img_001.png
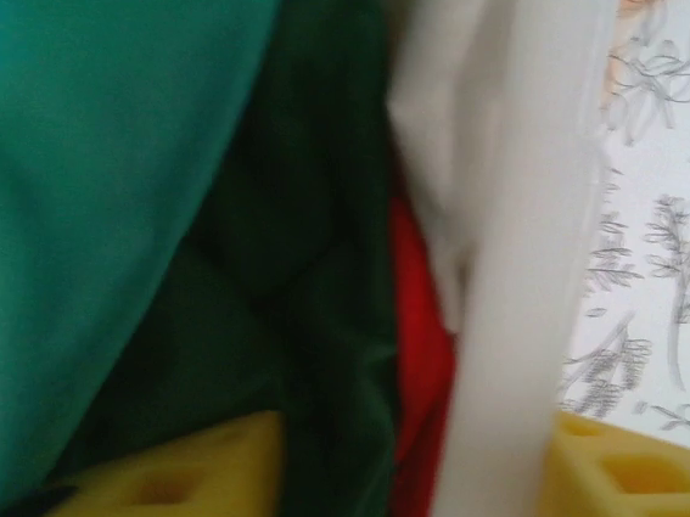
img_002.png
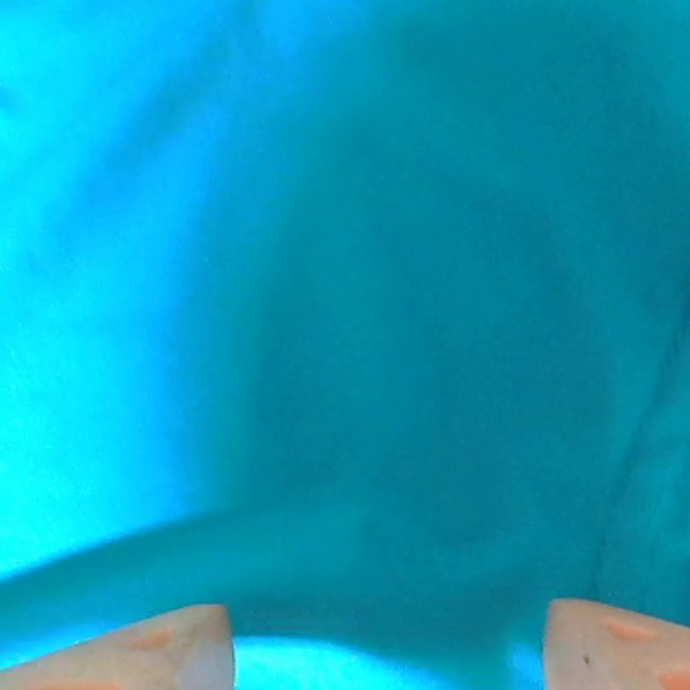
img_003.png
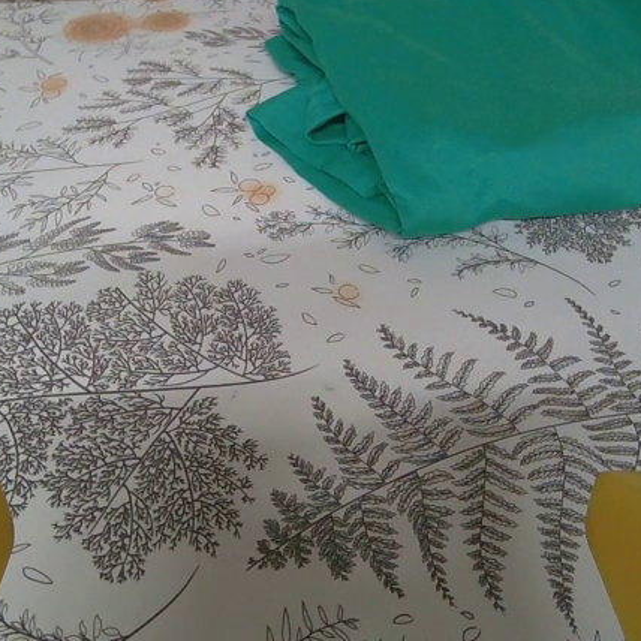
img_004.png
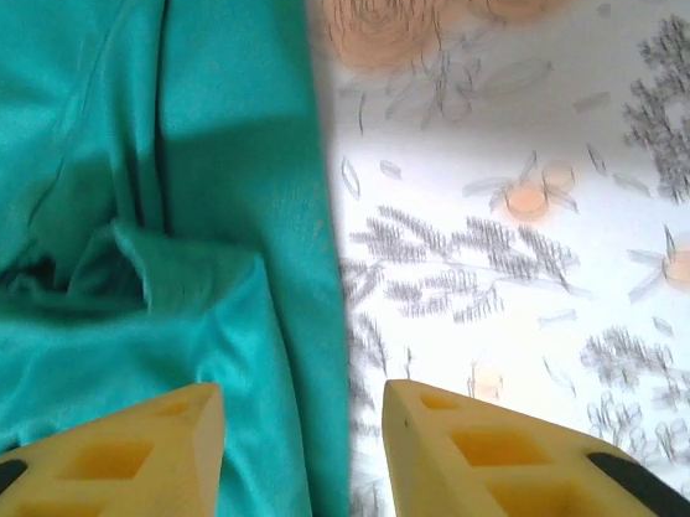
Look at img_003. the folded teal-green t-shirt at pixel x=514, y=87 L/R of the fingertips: right
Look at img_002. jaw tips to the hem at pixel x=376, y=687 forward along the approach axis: 1.0 cm
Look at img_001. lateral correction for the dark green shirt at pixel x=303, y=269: left
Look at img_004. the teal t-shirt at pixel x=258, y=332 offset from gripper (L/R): left by 1.4 cm
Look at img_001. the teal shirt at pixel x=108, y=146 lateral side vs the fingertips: left
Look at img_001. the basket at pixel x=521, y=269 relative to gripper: right by 2.0 cm; up by 3.5 cm; forward by 0.2 cm
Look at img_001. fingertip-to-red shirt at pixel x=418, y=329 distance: 2.1 cm
